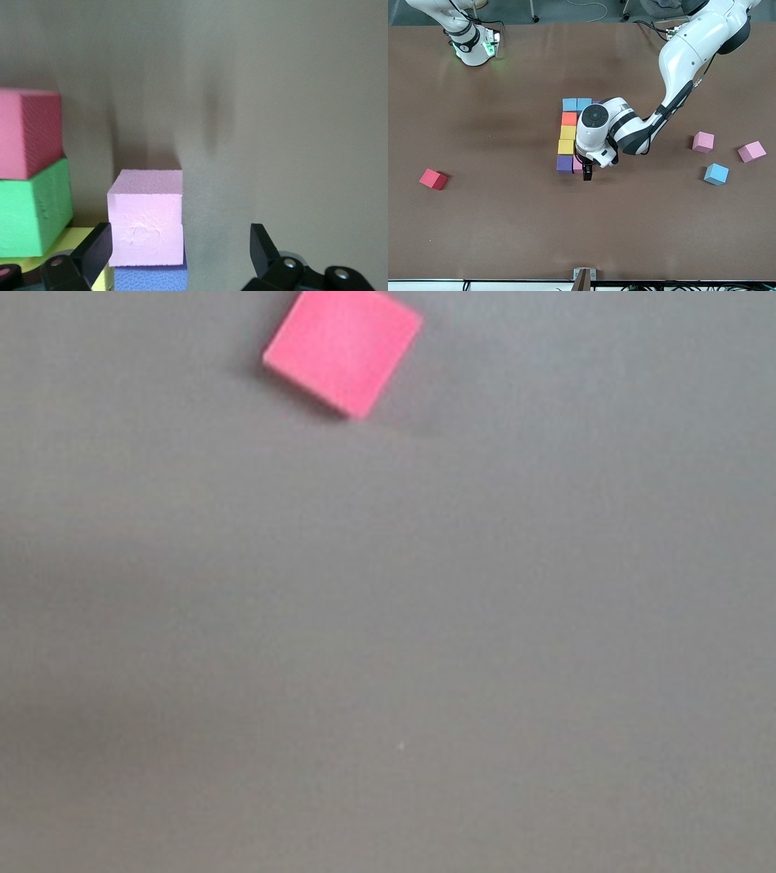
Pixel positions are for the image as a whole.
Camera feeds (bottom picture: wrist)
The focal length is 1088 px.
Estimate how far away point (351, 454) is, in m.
0.622
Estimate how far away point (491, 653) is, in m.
0.644
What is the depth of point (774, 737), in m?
0.653
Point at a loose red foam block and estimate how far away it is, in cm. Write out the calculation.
Position in the image: (340, 340)
Opposite edges: (286, 307), (394, 372)
Apparent span = √((394 - 286)² + (372 - 307)²) = 126 px
True span ≈ 6.4 cm
Depth = focal length · true span / apparent span = 1088 · 6.4 / 126 = 55.3 cm
